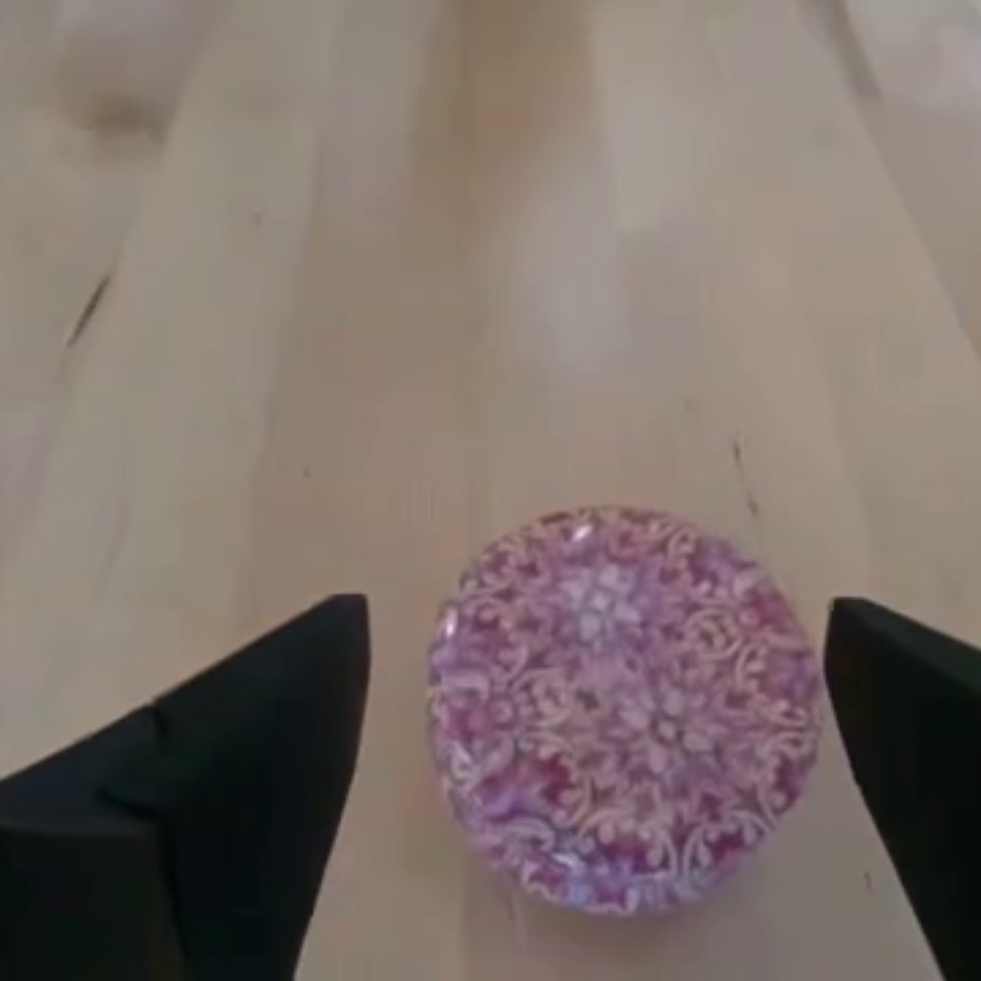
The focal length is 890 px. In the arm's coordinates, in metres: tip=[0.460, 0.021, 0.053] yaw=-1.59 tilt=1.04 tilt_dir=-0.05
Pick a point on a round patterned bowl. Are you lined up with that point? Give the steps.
Round patterned bowl: pixel (622, 652)
Where the gripper would land if it went straight down: (586, 726)
Offset right in the picture ≈ 0.006 m
Offset up in the picture ≈ 0.012 m
Picture right, in the arm's axes = (cos(yaw), sin(yaw)) = (cos(-1.59), sin(-1.59)) = (-0.019, -1.000)
Picture up, in the arm's axes = (-sin(yaw), cos(yaw)) = (1.000, -0.019)
Move = offset right × picture right + offset up × picture up = 0.006 × (-0.019, -1.000) + 0.012 × (1.000, -0.019) = (0.012, -0.006) m
Goal = tip + move = (0.460, 0.021) + (0.012, -0.006) = (0.472, 0.015) m
Distance to move = √(0.012² + (-0.006)²) = 0.013 m
Lined up (within 0.02 m)? 0.013 < 0.02, so yes
